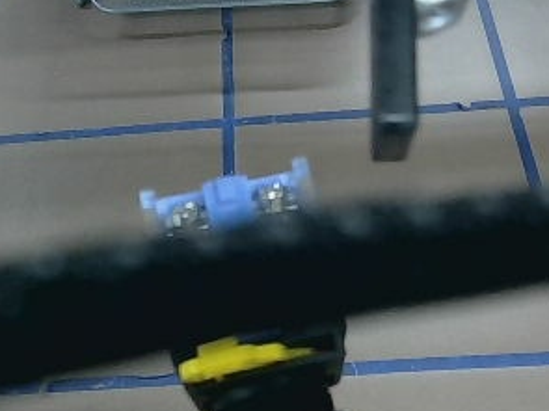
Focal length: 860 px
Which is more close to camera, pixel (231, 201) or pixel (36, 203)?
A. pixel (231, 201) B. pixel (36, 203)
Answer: A
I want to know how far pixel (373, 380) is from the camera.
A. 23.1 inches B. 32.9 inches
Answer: A
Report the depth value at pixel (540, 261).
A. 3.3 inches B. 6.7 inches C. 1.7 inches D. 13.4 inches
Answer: B
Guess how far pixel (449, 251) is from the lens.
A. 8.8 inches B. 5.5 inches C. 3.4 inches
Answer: B
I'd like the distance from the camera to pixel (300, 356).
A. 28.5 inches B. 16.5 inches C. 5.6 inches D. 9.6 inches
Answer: C
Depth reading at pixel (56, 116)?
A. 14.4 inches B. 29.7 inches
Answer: B
